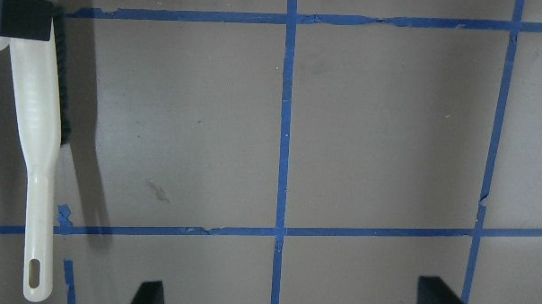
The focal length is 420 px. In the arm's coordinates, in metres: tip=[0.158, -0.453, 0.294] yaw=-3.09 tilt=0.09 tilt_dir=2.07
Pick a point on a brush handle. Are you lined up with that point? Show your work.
Brush handle: at (34, 65)
Spot straight below the gripper: (256, 137)
Offset right in the image ≈ -0.201 m
Offset up in the image ≈ 0.082 m
Image right, in the arm's axes = (cos(yaw), sin(yaw)) = (cos(-3.09), sin(-3.09)) = (-0.999, -0.052)
Image up, in the arm's axes = (-sin(yaw), cos(yaw)) = (0.052, -0.999)
Move = offset right × image right + offset up × image up = -0.201 × (-0.999, -0.052) + 0.082 × (0.052, -0.999) = (0.205, -0.071) m
Target = tip + move = (0.158, -0.453) + (0.205, -0.071) = (0.363, -0.524) m
Length of the move = √(0.205² + (-0.071)²) = 0.217 m
Lined up (within 0.02 m)? 0.217 ≥ 0.02, so no
